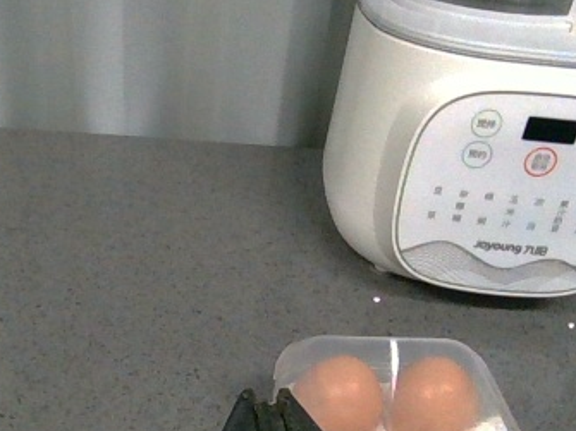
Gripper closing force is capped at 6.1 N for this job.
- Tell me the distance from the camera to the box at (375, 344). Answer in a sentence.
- The camera sees the box at (375, 344) at a depth of 31.7 cm.
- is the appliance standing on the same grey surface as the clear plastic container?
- Yes, both are on the speckled grey surface.
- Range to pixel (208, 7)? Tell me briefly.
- The range from the camera to pixel (208, 7) is 63.1 cm.
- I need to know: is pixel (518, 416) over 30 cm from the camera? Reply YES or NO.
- YES
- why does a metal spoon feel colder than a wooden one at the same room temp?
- Metal conducts heat away from your hand faster than wood does.
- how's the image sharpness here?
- Somewhat soft and low-res.
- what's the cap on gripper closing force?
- The gripper closing force is capped at 6.1 N.
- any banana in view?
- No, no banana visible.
